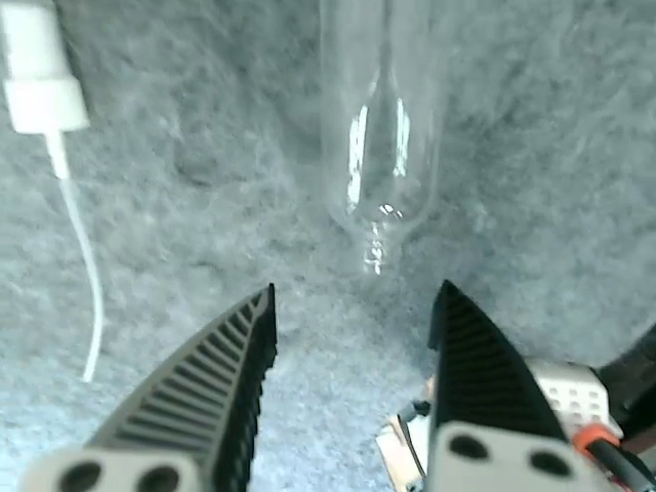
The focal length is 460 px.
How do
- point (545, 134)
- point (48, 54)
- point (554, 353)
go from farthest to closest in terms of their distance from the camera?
point (554, 353), point (545, 134), point (48, 54)

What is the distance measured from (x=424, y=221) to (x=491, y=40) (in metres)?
0.074

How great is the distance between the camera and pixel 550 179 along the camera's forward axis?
0.195 meters

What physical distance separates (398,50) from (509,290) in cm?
11.9

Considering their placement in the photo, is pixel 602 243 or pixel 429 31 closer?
pixel 429 31

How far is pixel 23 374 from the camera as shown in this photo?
0.240 metres

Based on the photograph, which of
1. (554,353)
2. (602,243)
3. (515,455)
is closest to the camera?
(515,455)

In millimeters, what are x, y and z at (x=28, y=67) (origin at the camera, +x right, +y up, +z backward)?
(-102, 62, -157)

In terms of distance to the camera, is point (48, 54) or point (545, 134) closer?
point (48, 54)

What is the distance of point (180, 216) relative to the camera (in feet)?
0.652

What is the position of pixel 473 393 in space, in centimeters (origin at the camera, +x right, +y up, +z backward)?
(2.8, -2.8, -8.9)

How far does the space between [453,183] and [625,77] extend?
2.97 inches

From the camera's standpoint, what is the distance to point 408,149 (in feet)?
0.612

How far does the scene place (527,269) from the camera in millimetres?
213

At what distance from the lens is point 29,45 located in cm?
15.7

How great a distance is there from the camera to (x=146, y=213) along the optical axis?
199 millimetres

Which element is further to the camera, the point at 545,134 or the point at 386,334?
the point at 386,334

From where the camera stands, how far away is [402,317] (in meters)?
0.222

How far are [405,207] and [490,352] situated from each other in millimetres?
105

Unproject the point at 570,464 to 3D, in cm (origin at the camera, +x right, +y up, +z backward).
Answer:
(3.7, -3.3, -7.0)

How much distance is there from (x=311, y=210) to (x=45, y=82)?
10.6 centimetres

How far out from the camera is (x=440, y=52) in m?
0.172
